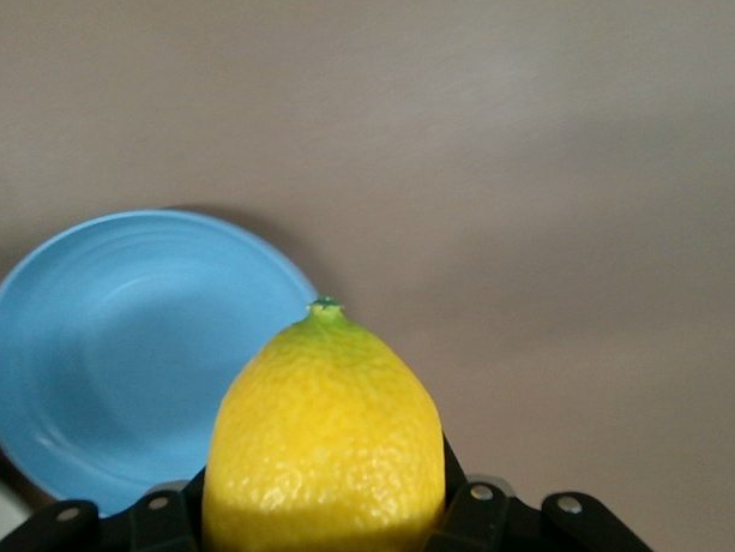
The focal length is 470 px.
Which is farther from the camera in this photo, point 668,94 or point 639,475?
point 639,475

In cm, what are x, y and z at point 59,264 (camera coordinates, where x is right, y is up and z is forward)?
(-17.7, 0.7, 26.5)

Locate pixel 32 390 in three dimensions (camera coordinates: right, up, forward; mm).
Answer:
(-197, -67, 272)

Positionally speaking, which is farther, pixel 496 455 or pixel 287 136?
pixel 496 455

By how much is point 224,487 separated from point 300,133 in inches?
8.56

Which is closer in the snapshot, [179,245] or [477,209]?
[179,245]

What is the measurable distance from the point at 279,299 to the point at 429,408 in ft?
0.566

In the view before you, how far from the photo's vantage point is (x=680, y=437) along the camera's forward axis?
36.6 centimetres

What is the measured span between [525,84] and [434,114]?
61mm

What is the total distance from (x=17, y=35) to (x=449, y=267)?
0.911 ft

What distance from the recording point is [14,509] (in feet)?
0.945

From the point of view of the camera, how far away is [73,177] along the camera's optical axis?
26.7cm

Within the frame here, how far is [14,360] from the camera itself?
268mm

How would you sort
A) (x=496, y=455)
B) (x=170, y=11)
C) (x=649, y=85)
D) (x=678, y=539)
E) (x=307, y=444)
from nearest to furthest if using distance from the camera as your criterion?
(x=307, y=444) → (x=170, y=11) → (x=649, y=85) → (x=496, y=455) → (x=678, y=539)

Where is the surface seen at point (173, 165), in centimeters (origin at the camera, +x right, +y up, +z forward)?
(-11.4, 6.5, 27.2)

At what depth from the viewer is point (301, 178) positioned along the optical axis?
11.15 inches

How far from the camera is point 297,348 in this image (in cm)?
12.4

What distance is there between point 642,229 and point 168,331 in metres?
0.321

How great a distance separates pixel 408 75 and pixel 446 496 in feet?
0.785

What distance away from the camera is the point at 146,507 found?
0.109m

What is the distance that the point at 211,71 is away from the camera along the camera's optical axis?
26.3 cm

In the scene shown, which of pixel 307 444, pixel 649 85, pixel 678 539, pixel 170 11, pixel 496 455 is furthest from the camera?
pixel 678 539

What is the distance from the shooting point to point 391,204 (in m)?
0.294
